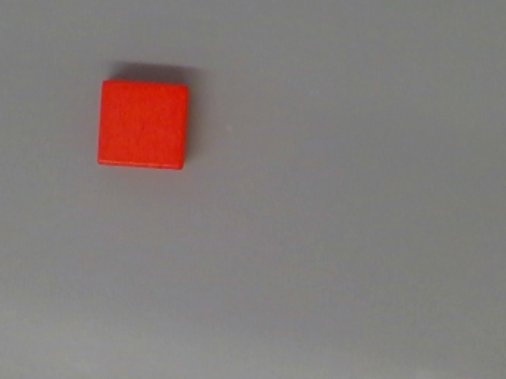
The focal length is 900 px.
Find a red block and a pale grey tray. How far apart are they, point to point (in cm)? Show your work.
Red block: at (144, 125), depth: about 46.1 cm
Pale grey tray: at (467, 8), depth: about 48.4 cm
Difference across the image: about 18.2 cm
Depth difference = 48.4 - 46.1 = 2.3 cm
Distance = sqrt(difference across the image^2 + depth difference^2) = sqrt(18.2^2 + 2.3^2) = 18.3 cm
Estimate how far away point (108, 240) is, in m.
0.484
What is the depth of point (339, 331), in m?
0.491
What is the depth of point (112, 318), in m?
0.486
